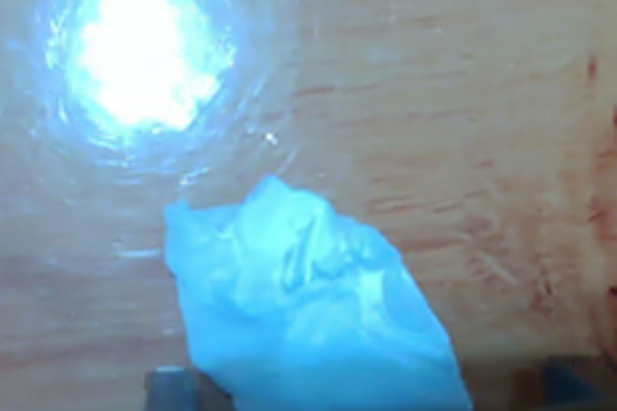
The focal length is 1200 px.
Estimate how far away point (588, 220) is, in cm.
23.6
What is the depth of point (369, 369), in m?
0.22
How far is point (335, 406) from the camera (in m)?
0.22
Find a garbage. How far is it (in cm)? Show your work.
Position in the image: (316, 321)
Endpoints: (203, 372), (411, 274)
Size in pixels = √((411 − 203)² + (372 − 274)²) = 230 px
Physical size ≈ 4.3 cm
Distance from the camera = focal length × physical size / size in pixels = 1200 × 4.3 / 230 = 22.4 cm
